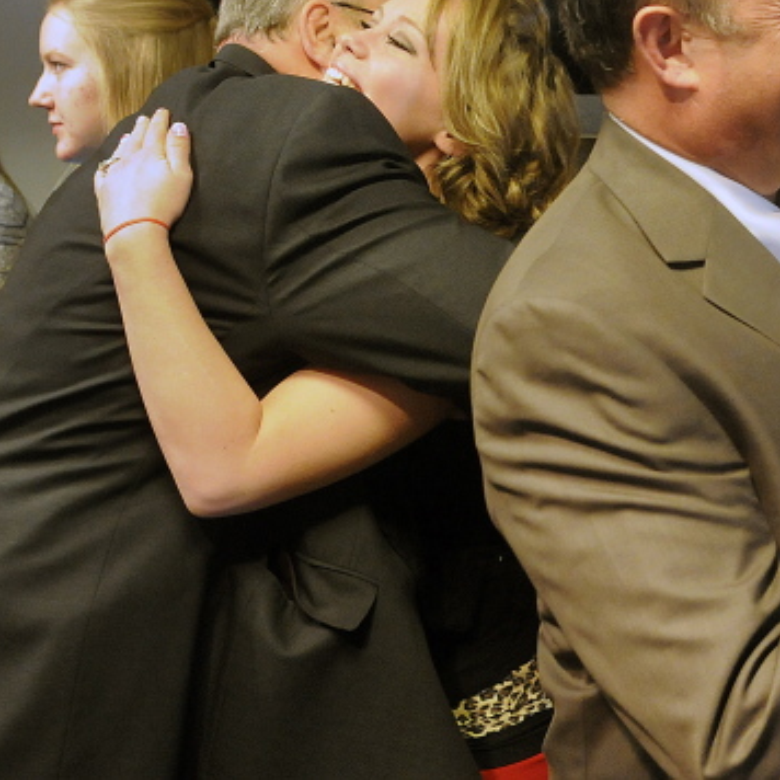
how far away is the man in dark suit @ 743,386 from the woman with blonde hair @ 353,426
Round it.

roughly 0.4 m

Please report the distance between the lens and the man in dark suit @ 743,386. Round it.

It's 1.2 m away.

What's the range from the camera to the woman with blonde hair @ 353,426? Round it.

1.4 m, roughly.

